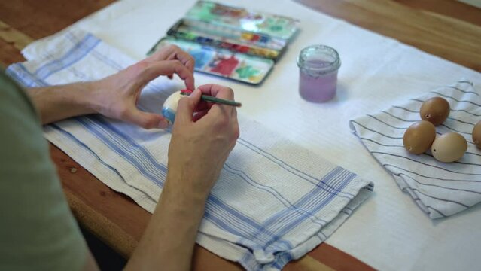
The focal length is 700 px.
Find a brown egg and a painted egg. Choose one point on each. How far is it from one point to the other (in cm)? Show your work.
Brown egg: at (419, 137), depth ≈ 100.4 cm
Painted egg: at (171, 107), depth ≈ 105.5 cm
Difference in the image plane ≈ 36.4 cm
Depth difference = 105.5 - 100.4 = 5.1 cm
Total distance = √(difference in the image plane² + depth difference²) = √(36.4² + 5.1²) = 36.8 cm
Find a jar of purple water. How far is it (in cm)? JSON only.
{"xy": [318, 73], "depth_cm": 111.7}
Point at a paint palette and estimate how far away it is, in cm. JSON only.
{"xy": [222, 61], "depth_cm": 123.2}
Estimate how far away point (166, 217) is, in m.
0.914
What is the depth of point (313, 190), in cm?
99.3
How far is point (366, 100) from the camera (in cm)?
114.1
